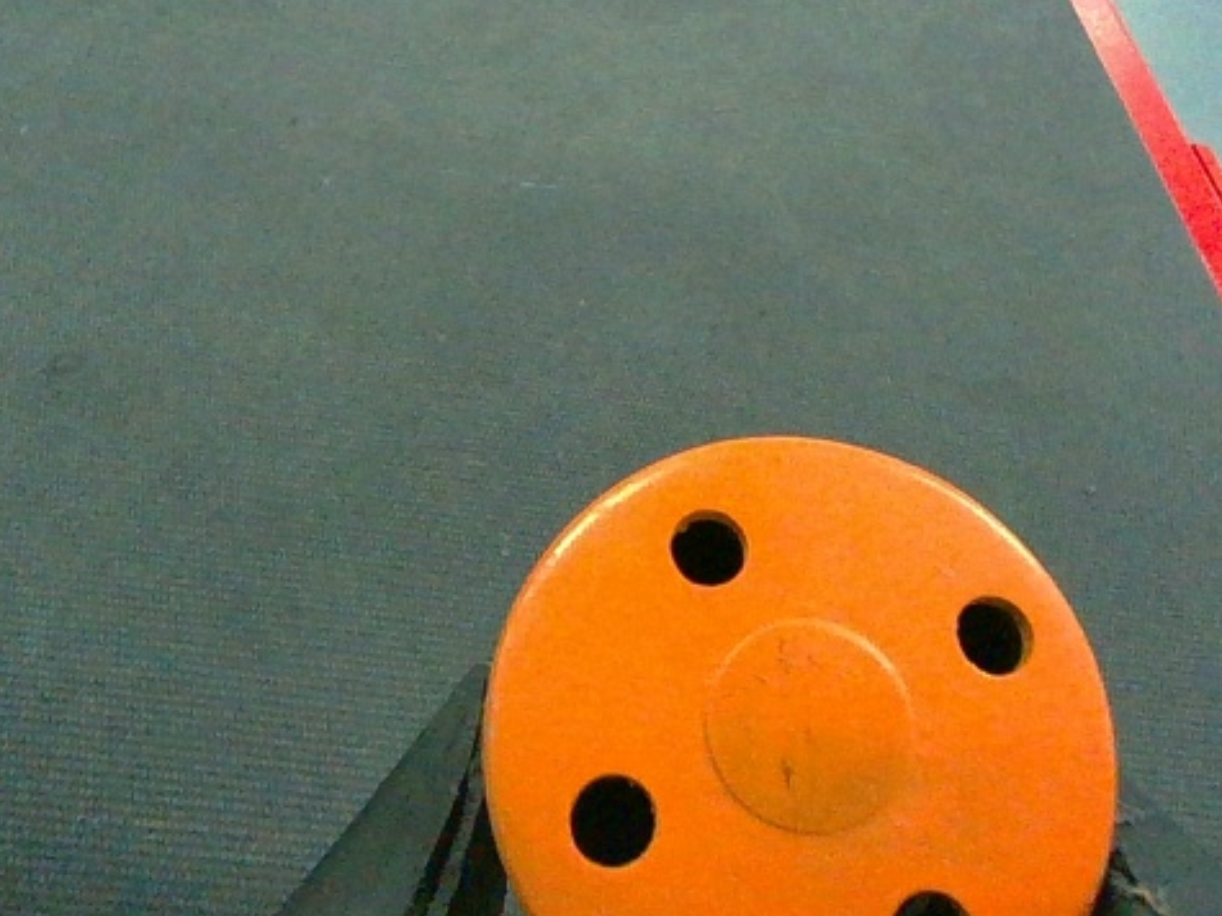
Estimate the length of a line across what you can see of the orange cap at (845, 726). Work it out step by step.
Actual size ≈ 4.5 cm
Opposite edges: (484, 726), (1110, 726)
Size in the image = 1110 - 484 = 626 px
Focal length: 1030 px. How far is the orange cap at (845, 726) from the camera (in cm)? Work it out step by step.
Distance = focal length · actual size / size in the image = 1030 · 4.5 / 626 = 7.4 cm
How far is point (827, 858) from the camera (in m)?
0.074
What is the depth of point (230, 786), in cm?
22.2
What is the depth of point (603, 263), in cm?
34.6
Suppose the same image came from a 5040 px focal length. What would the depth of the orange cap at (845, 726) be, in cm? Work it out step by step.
Distance = focal length · actual size / size in the image = 5040 · 4.5 / 626 = 36.2 cm
